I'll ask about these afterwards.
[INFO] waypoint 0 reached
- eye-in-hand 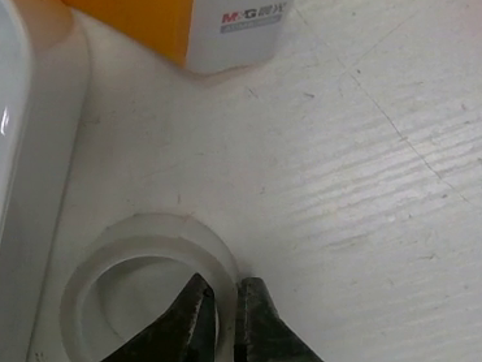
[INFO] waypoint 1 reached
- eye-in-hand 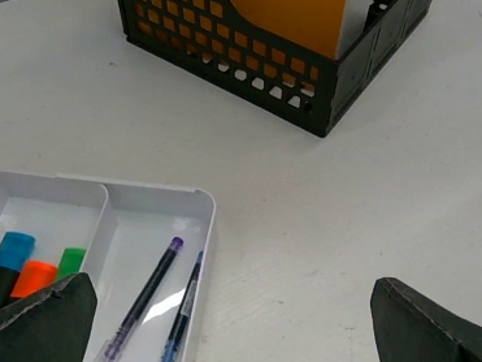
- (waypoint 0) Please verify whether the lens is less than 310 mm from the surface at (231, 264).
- yes
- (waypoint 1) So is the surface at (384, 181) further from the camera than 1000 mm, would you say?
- no
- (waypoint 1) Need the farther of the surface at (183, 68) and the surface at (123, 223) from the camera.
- The surface at (183, 68).
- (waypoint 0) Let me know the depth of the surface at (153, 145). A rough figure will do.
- 142 mm or so.
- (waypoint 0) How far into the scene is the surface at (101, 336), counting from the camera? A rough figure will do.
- Depth: 152 mm.
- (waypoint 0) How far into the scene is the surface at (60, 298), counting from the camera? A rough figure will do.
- Close to 152 mm.
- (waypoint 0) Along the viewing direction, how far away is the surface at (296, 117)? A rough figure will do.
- Maybe 141 mm.
